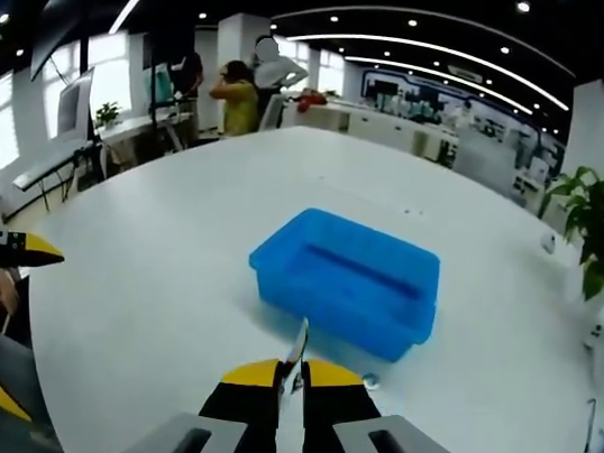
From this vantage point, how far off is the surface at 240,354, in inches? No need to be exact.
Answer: roughly 7 in
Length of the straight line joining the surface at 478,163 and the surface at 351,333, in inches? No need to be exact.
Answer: roughly 60 in
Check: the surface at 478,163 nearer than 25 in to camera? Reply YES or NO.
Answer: NO
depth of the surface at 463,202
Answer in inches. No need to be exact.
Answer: roughly 20 in
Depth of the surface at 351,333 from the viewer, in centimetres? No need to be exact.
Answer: roughly 18 cm
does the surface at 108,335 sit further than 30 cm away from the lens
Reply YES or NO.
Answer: NO
